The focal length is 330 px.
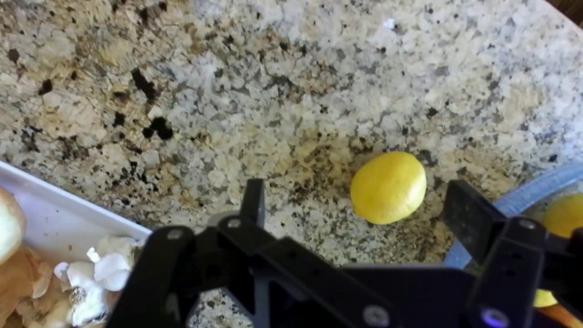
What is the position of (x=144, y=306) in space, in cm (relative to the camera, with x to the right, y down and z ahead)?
(-3.5, 3.4, 7.9)

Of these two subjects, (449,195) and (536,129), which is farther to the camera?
(536,129)

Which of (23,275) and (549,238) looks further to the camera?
(23,275)

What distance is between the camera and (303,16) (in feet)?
0.930

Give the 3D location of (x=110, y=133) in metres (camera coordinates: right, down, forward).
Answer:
(-0.173, -0.030, 0.316)

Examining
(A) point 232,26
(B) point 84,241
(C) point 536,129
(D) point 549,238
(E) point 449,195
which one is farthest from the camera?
(B) point 84,241

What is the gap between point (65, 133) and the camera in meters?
0.316

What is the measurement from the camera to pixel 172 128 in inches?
12.37

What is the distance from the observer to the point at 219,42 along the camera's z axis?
29.1cm

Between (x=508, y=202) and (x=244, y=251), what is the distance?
8.69 inches

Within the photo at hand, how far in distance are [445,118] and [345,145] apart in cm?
9.5

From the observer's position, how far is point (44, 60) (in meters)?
0.297

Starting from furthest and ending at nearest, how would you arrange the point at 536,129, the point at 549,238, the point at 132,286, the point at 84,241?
the point at 84,241, the point at 536,129, the point at 549,238, the point at 132,286

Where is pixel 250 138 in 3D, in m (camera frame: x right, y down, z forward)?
(-0.041, -0.025, 0.316)

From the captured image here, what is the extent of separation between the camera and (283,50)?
292 millimetres

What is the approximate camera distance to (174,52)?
294 mm

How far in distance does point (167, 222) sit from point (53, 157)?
0.123 meters

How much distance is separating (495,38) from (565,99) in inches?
3.49

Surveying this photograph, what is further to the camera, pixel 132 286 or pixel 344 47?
pixel 344 47

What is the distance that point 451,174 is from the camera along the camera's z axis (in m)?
0.324

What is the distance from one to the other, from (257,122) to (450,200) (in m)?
0.197

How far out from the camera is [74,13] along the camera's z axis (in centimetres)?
28.5

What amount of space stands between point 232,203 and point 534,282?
0.281 m
